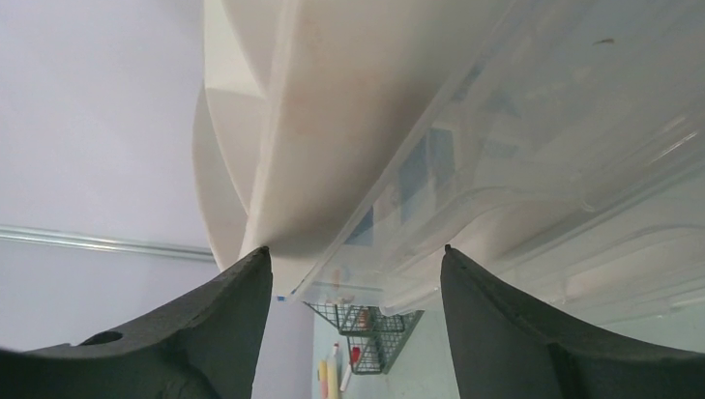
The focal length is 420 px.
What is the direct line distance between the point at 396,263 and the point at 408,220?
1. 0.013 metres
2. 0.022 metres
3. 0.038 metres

3

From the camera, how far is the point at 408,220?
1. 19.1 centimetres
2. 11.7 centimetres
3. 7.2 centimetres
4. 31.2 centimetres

2

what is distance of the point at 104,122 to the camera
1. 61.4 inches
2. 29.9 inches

2

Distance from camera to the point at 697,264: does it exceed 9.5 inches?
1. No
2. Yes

1

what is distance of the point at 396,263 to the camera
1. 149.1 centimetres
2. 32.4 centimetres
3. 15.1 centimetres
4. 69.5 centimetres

3

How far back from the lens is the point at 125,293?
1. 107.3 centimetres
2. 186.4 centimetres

1

